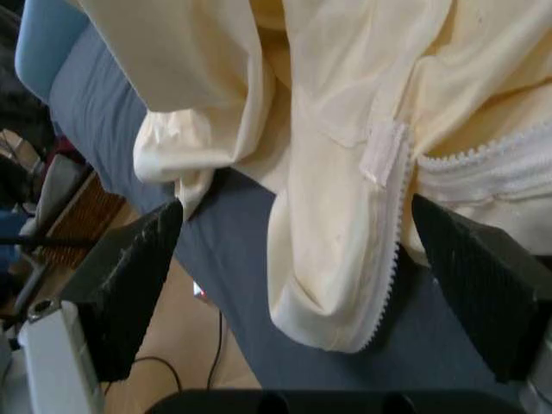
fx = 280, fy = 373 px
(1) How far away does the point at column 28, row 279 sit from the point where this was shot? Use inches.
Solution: 67.3 inches
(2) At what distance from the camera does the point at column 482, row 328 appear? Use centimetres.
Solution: 8.3 centimetres
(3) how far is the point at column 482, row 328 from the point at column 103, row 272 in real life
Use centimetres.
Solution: 11.1 centimetres
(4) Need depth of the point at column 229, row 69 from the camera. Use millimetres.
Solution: 228 millimetres
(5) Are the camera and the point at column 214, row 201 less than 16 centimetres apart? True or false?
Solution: false
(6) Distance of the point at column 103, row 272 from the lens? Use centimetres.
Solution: 7.8 centimetres
